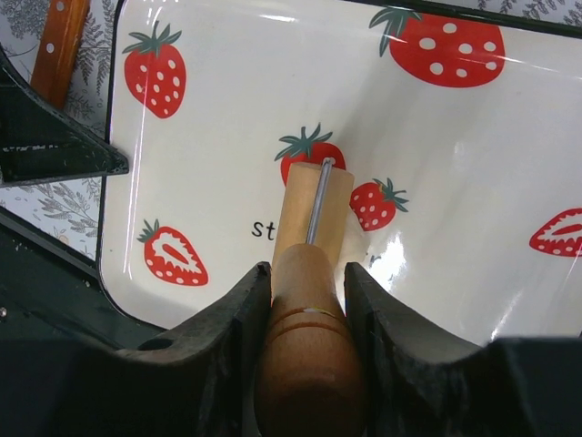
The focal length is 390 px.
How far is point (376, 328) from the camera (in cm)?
8.9
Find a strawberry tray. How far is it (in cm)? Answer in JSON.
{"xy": [501, 122], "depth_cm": 23.5}
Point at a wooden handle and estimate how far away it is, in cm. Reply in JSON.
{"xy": [54, 45], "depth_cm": 29.4}
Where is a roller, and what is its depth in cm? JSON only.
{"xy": [308, 389], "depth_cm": 9.7}
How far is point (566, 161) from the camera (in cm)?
23.0
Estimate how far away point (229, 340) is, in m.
0.081
